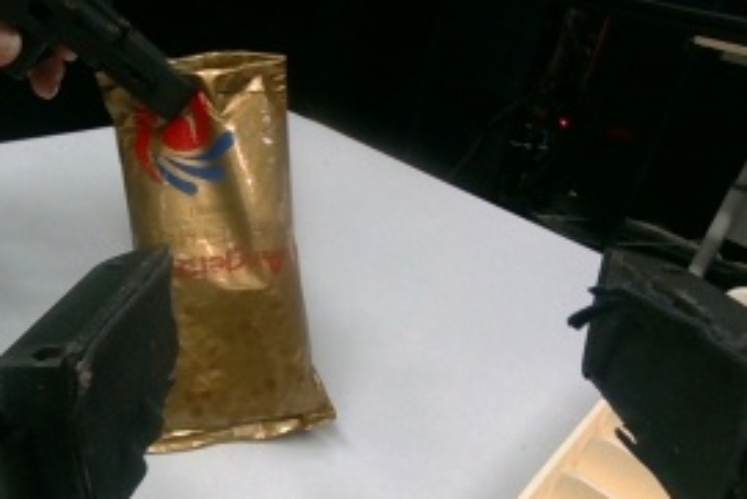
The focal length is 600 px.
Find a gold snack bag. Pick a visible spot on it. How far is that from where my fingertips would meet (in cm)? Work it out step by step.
Where the fingertips would meet: pixel (368, 293), depth ≈ 11.2 cm
Gold snack bag: pixel (208, 161), depth ≈ 29.5 cm
Ahead = object depth - fingertip depth = 29.5 - 11.2 = 18.3 cm
Right of the fingertips ≈ -6.5 cm
Down from the fingertips ≈ -5.4 cm
Total distance = √(ahead² + right² + down²) = √(18.3² + (-6.5)² + (-5.4)²) = 20.2 cm
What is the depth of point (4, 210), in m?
0.460
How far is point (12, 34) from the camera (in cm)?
25.4
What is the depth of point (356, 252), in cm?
47.6
